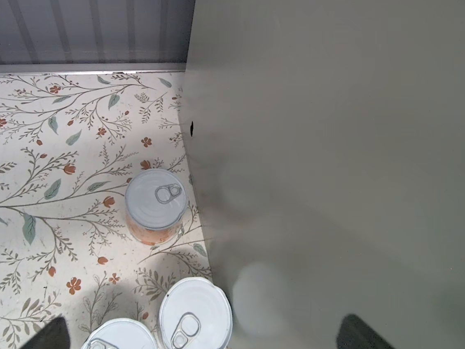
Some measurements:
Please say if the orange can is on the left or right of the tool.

Left

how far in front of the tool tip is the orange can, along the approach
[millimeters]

219 millimeters

